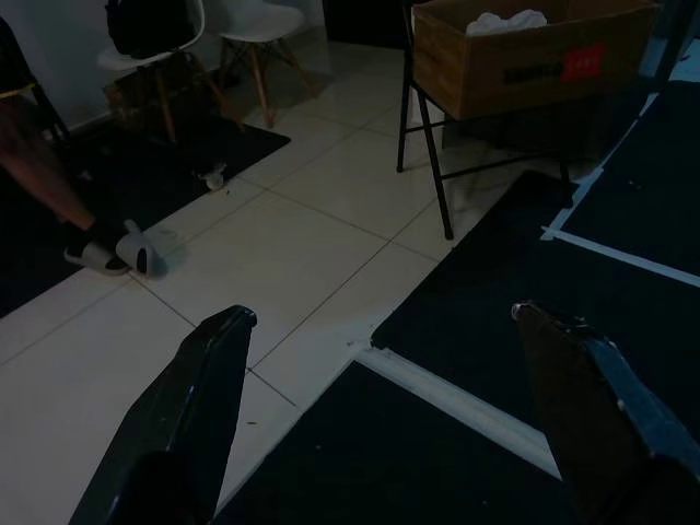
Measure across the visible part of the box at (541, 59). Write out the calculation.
Actual size ≈ 51.0 cm
Endpoints: (415, 59), (640, 59)
Size in pixels = 640 - 415 = 225 px
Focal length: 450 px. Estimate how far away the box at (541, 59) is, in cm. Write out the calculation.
Depth = focal length * actual size / size in pixels = 450 * 51.0 / 225 = 102.0 cm
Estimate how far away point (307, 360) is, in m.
1.058
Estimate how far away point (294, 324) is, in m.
1.145
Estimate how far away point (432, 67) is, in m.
1.076
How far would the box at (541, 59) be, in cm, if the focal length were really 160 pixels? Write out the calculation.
Depth = focal length * actual size / size in pixels = 160 * 51.0 / 225 = 36.3 cm
